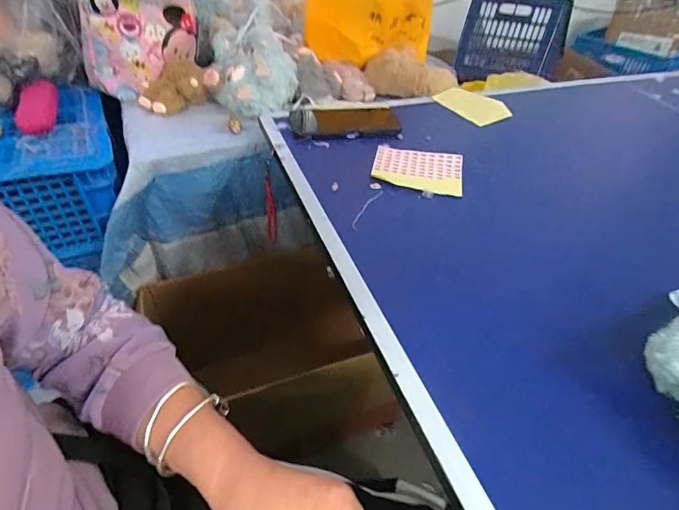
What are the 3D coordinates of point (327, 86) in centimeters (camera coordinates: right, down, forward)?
(-2.1, -29.9, 75.7)

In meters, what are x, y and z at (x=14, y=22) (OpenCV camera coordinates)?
(-0.522, -0.371, 0.692)

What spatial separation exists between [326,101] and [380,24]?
15.8cm

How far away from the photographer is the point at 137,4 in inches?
25.93

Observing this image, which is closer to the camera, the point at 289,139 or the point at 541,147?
the point at 289,139

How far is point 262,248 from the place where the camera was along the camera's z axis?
2.539 ft

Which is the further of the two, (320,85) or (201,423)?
(320,85)

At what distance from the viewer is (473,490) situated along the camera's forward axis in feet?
0.87

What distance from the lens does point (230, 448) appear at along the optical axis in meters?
0.28

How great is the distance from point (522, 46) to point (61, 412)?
6.023 feet

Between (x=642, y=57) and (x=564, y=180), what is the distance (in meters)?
1.70

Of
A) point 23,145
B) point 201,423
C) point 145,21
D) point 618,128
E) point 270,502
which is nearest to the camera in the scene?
point 270,502

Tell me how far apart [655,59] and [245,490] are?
2.50 m

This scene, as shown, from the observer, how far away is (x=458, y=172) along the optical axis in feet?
1.89

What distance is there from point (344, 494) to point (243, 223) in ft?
1.81

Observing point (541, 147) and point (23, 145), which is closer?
point (23, 145)

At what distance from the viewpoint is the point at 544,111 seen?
0.76 meters

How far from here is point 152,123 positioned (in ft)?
2.19

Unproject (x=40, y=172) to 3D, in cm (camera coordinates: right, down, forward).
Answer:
(-41.7, -11.2, 58.4)

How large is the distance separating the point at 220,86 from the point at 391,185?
380mm

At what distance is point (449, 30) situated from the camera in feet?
6.21

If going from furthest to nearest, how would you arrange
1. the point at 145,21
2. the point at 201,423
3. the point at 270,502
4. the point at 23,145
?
the point at 145,21
the point at 23,145
the point at 201,423
the point at 270,502

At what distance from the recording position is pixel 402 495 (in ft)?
1.23
